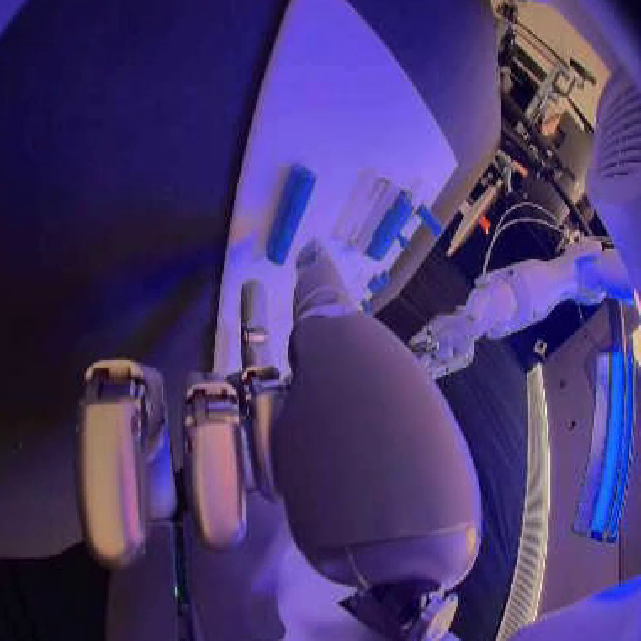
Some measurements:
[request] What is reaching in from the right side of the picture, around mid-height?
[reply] A pale robotic arm and hand
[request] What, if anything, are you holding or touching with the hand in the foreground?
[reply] Nothing clearly visible in its grip
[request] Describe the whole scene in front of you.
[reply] A large robotic hand with grey, rounded segments fills the foreground, above a pale table lit in purple-blue light. Several blue objects and a clear item lie on the table. Another pale robotic arm and hand reach in from the right, with cluttered equipment in the background at the upper right.
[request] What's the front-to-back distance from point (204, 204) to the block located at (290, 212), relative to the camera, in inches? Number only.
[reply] 1.0
